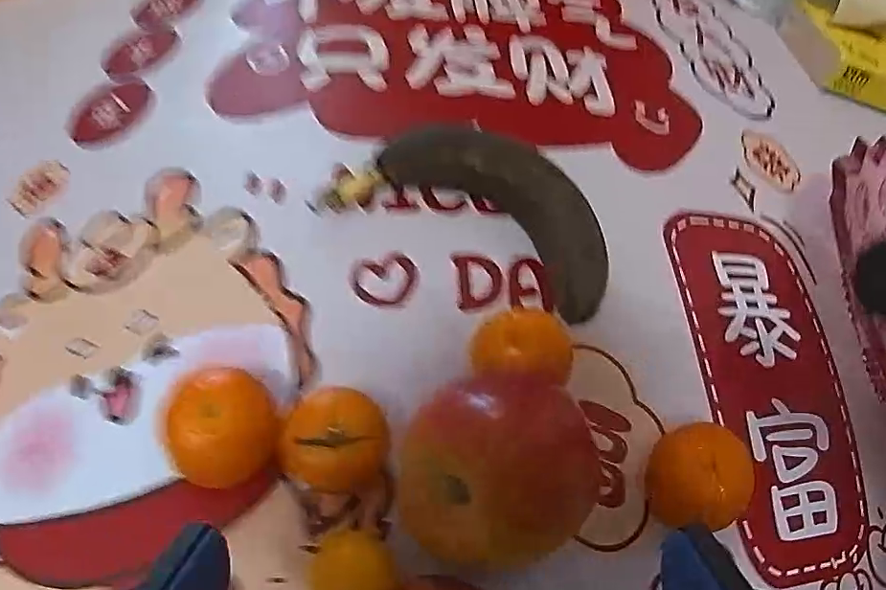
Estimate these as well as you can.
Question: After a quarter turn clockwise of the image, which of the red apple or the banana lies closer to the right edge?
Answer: the banana

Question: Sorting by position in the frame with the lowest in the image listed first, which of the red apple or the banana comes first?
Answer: the red apple

